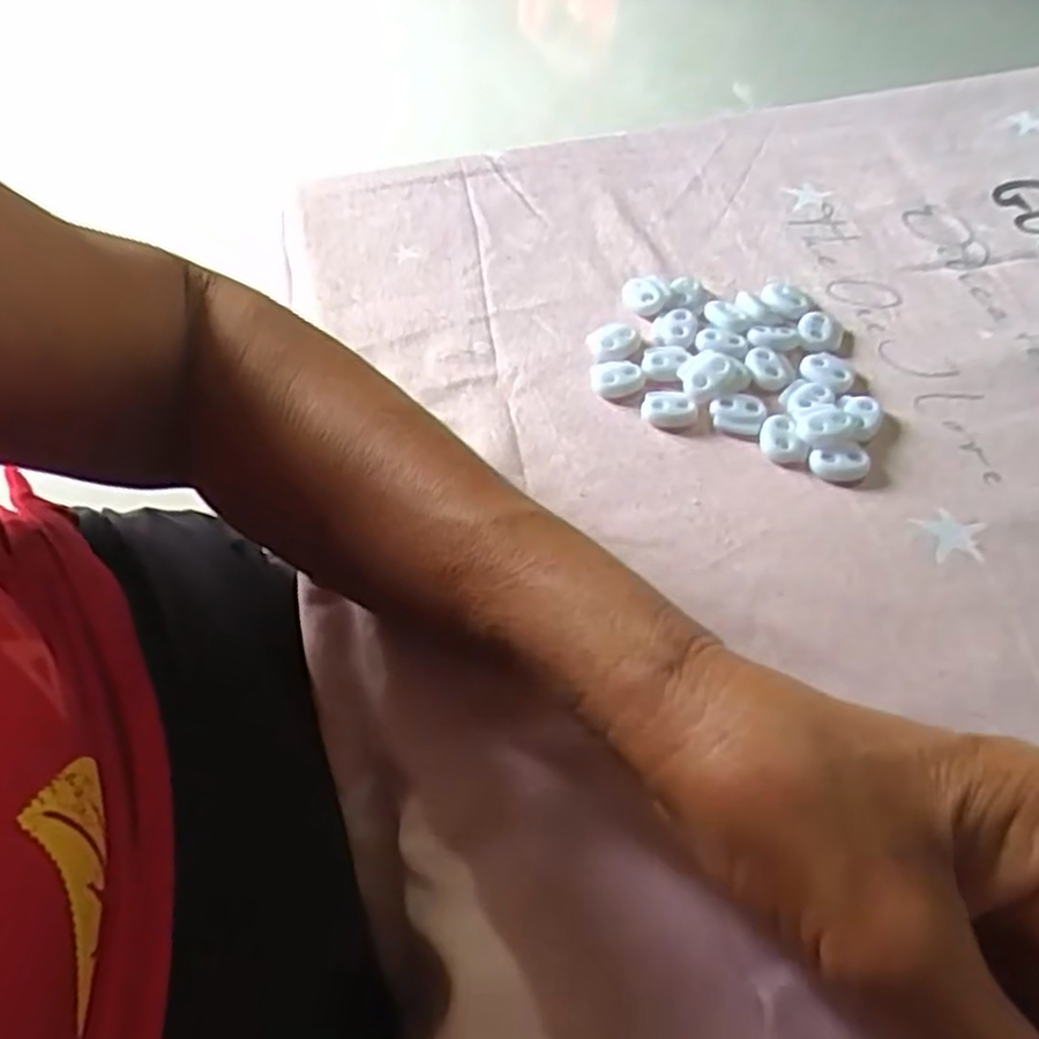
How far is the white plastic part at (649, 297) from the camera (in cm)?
37.3
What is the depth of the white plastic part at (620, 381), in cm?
34.4
